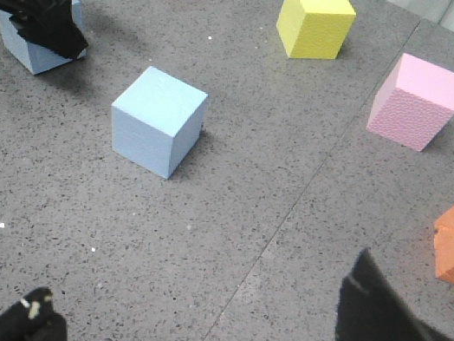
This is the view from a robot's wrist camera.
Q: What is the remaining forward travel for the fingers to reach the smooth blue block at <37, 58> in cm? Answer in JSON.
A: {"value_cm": 33.9}
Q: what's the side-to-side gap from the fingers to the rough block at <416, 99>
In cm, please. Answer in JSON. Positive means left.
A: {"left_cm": -21.0}
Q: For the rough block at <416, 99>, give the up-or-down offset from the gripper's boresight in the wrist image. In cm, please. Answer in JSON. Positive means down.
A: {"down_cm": -1.5}
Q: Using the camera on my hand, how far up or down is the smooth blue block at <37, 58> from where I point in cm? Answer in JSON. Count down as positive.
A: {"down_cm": -5.1}
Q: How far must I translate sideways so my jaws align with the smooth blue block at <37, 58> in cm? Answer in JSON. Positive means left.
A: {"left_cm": 15.3}
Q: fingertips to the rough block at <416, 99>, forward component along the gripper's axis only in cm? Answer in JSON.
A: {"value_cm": 32.0}
